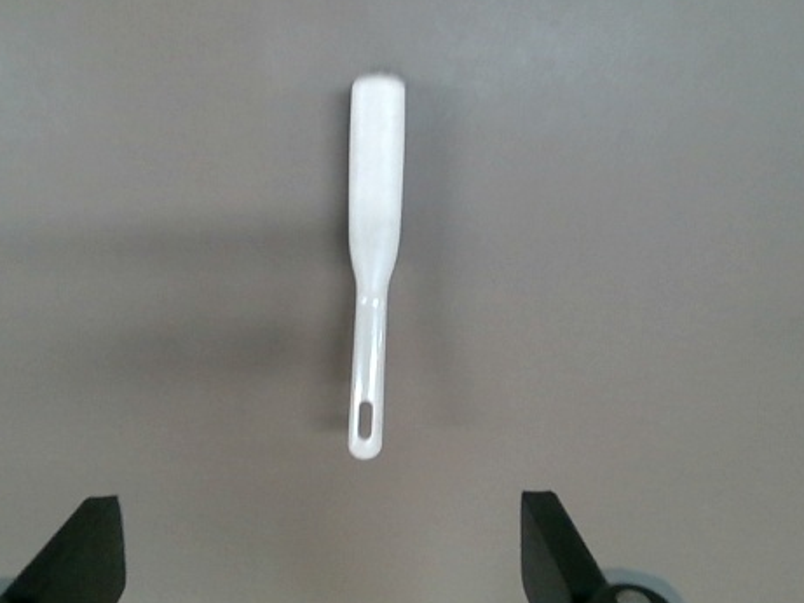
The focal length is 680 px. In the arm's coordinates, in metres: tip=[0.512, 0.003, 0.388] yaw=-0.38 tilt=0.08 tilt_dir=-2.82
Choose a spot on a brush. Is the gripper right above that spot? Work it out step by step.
Brush: pixel (372, 239)
Where the gripper would land: (377, 259)
Error right in the image: about -0.004 m
Error up in the image: about 0.016 m
Image right, in the arm's axes = (cos(yaw), sin(yaw)) = (cos(-0.38), sin(-0.38)) = (0.929, -0.371)
Image up, in the arm's axes = (-sin(yaw), cos(yaw)) = (0.371, 0.929)
Move = error right * image right + error up * image up = -0.004 * (0.929, -0.371) + 0.016 * (0.371, 0.929) = (0.002, 0.016) m
New position = tip + move = (0.512, 0.003) + (0.002, 0.016) = (0.514, 0.019) m
Distance to move = sqrt(0.002^2 + 0.016^2) = 0.016 m
Lined up (within 0.02 m)? 0.016 < 0.02, so yes
